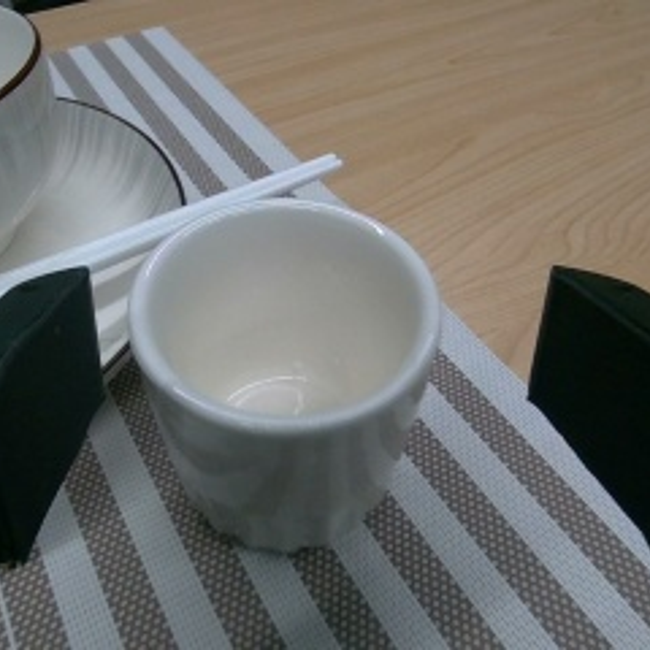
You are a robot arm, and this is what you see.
With the gripper opened to 10 centimetres, will the small white glazed ceramic cup located at x=288, y=304 fit between the fingers?

yes

Tell me how long the small white glazed ceramic cup located at x=288, y=304 is, end to end. Give it in cm. Just the number.

8.5

